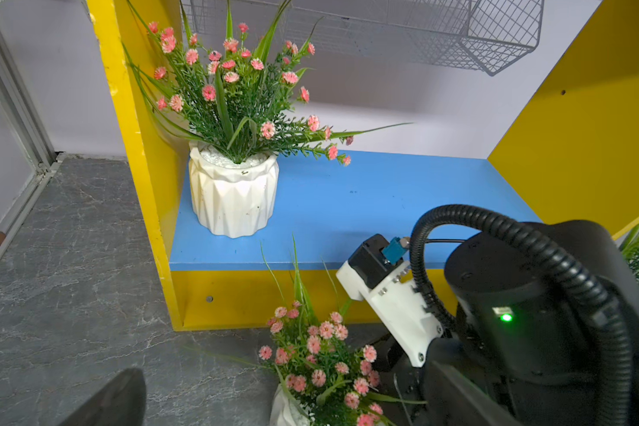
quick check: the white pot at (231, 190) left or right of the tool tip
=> Pretty sure it's left.
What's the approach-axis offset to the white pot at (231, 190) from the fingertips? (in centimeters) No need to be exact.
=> Roughly 19 cm.
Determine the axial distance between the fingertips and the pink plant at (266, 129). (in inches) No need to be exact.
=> About 5 in, forward only.
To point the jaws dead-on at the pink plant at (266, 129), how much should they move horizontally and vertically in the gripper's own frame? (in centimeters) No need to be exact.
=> The gripper should go 1 cm left and 5 cm up.
